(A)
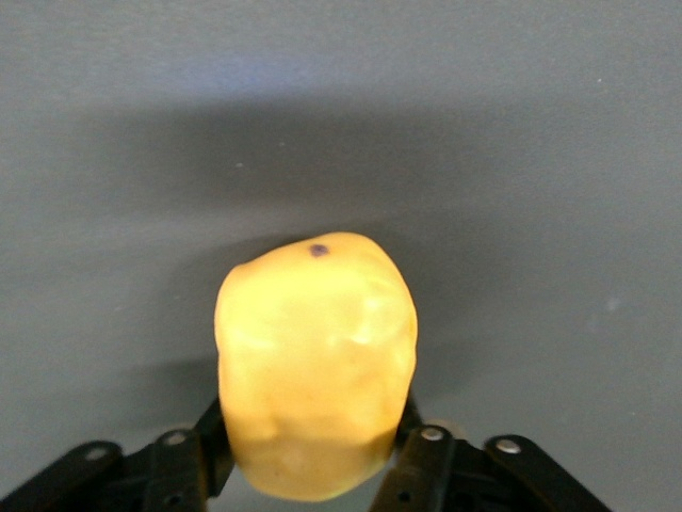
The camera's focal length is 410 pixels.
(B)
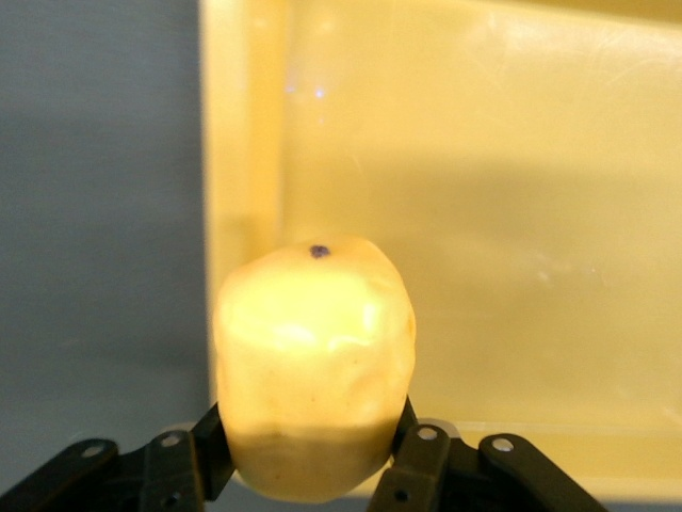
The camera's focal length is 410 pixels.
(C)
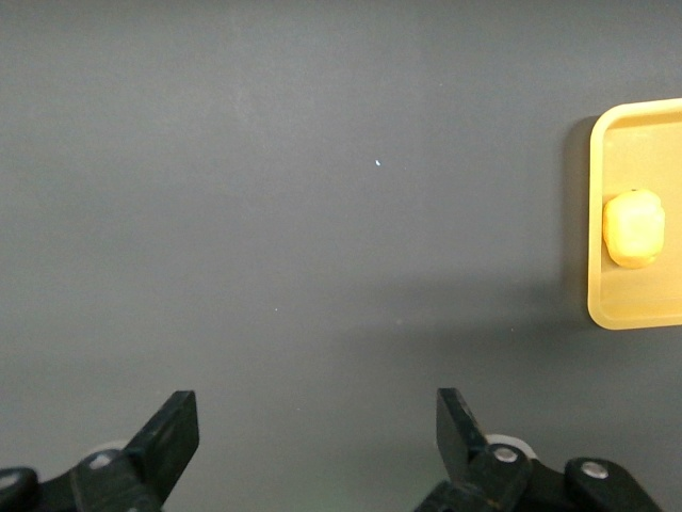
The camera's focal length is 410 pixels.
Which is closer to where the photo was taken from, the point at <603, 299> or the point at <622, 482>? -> The point at <622, 482>.
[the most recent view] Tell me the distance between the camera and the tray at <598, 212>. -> 486 mm.
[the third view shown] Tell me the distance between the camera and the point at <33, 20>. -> 473 mm.
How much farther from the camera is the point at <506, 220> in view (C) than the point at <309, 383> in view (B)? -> 401 mm.
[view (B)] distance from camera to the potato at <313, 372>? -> 99 mm.
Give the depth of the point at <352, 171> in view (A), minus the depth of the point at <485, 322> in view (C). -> -402 mm.
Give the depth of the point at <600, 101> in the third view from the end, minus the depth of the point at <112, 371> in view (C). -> -424 mm.
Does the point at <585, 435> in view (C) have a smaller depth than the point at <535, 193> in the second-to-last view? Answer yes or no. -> No.
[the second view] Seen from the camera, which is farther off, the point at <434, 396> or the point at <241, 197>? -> The point at <434, 396>.
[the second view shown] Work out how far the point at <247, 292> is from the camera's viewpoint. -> 103 mm.
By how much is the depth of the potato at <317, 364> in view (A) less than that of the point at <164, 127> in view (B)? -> 60 mm.
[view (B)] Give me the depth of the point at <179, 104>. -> 165 mm.
